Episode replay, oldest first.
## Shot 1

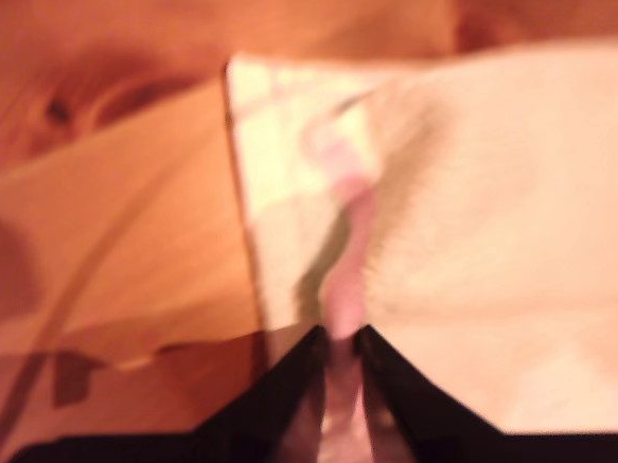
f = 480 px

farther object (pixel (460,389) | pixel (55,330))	pixel (460,389)
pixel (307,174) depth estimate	14.1 cm
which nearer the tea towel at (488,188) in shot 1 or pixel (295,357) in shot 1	pixel (295,357) in shot 1
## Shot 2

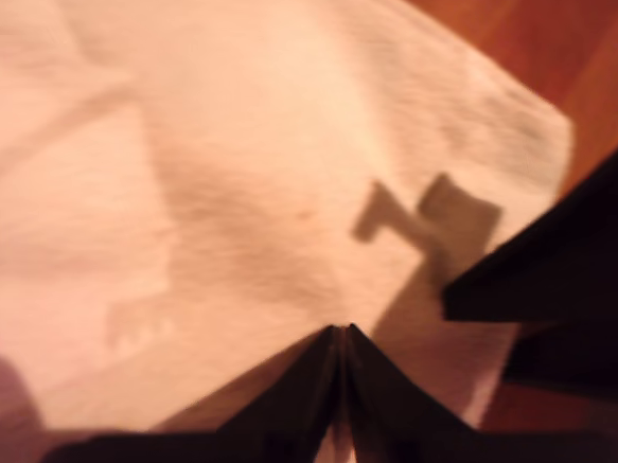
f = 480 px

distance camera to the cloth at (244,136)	12.9 cm
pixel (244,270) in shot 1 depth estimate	13.5 cm
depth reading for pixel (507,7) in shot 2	18.5 cm
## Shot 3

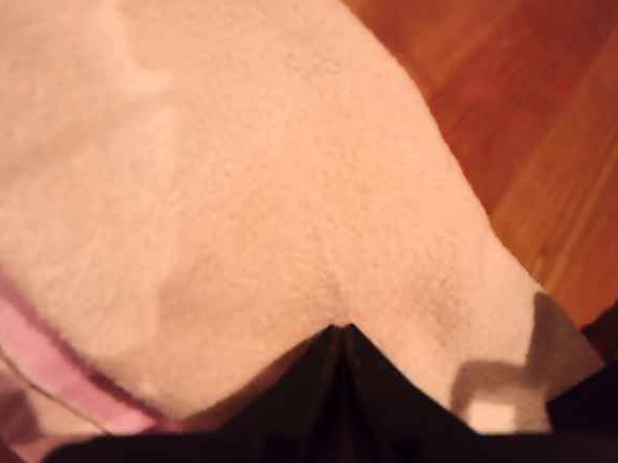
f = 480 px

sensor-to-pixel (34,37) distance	11.2 cm
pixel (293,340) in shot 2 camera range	12.6 cm
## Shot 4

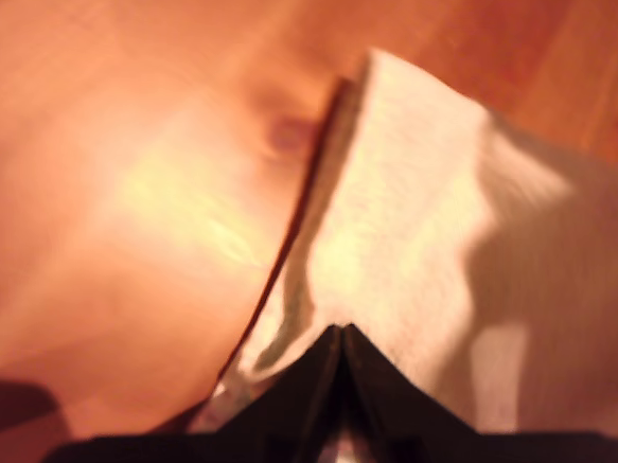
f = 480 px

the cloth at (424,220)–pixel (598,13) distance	13.8 cm
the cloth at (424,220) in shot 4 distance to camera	14.6 cm
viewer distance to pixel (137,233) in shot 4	11.7 cm
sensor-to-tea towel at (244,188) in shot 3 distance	12.9 cm
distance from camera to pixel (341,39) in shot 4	14.8 cm
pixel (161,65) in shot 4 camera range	12.5 cm
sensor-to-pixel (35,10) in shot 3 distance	11.3 cm
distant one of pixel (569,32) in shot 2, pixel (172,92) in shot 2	pixel (569,32) in shot 2
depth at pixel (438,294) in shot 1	15.0 cm
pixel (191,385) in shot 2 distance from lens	11.5 cm
